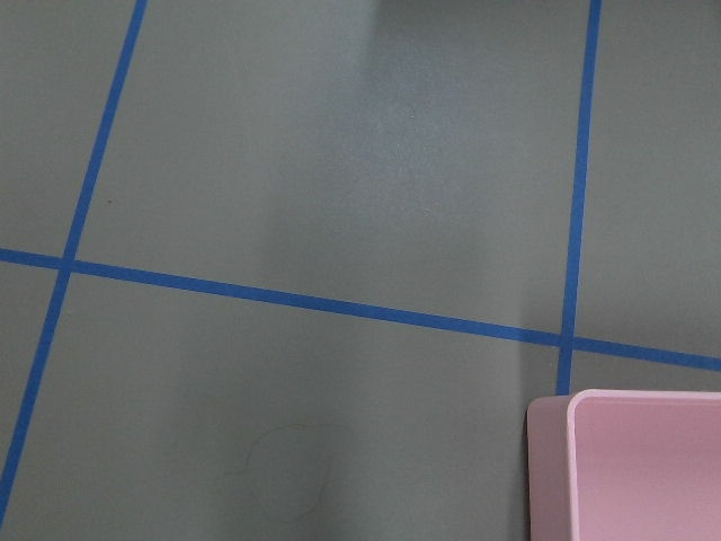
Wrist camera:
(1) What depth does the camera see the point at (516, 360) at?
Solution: Around 40.4 cm.
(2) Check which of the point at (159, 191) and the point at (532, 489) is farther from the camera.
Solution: The point at (159, 191).
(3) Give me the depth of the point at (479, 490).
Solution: Around 38.5 cm.
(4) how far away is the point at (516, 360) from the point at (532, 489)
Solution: Around 9.3 cm.
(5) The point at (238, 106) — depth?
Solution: Around 44.4 cm.
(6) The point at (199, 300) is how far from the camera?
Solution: Around 41.2 cm.
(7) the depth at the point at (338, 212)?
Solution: Around 42.6 cm.
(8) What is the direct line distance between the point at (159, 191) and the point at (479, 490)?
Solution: Around 34.4 cm.
